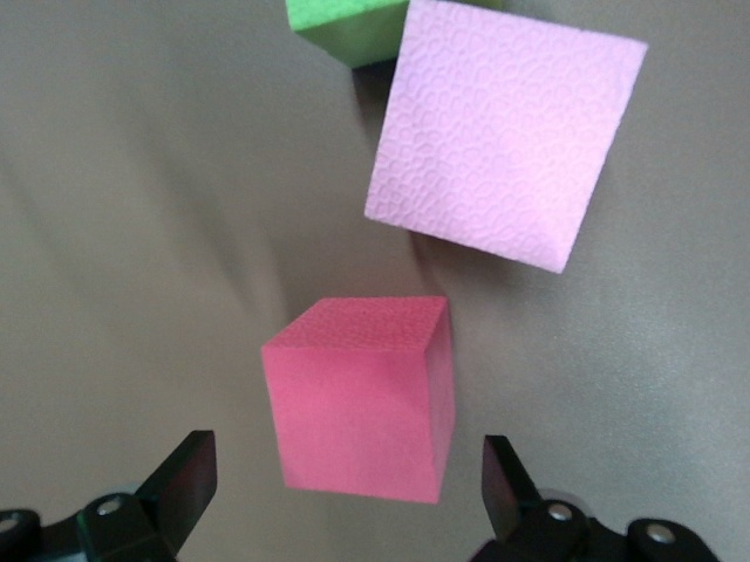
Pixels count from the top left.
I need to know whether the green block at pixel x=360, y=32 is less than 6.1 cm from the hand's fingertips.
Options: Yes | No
No
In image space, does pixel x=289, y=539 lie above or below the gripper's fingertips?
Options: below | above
below
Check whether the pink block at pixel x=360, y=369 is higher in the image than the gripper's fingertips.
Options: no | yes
yes
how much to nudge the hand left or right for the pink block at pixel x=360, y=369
0.4 cm to the right
